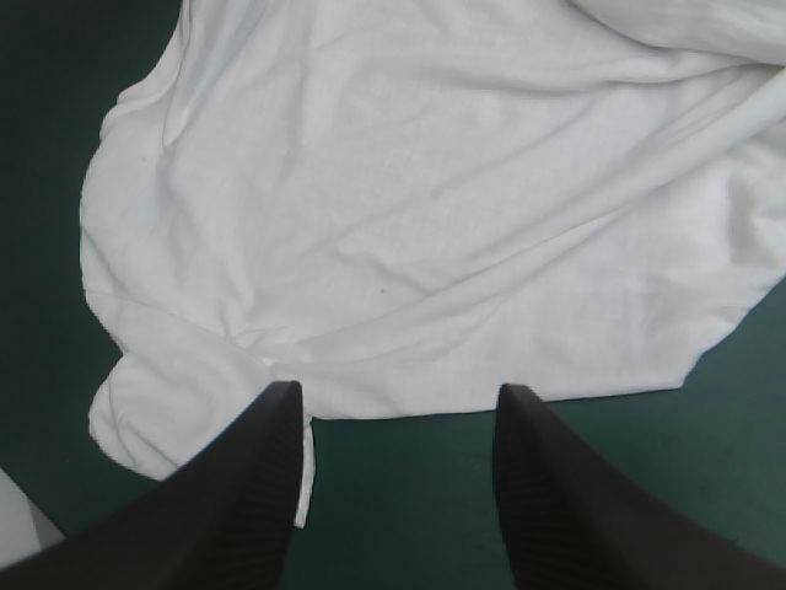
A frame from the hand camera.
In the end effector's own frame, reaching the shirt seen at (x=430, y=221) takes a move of 0.8 inches right, 1.0 inches down and 9.0 inches forward.
